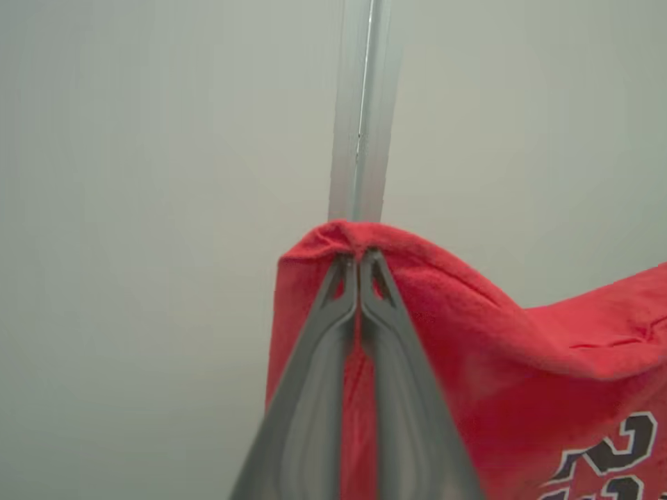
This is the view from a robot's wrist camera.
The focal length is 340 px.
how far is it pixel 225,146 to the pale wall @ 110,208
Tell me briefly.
Somewhere around 12.6 cm.
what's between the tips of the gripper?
a piece of red fabric
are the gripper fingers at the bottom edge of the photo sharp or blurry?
blurry
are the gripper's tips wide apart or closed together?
closed together
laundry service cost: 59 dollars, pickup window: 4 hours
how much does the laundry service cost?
the laundry service costs 59 dollars.
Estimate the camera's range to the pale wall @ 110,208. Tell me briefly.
Roughly 33.6 cm.
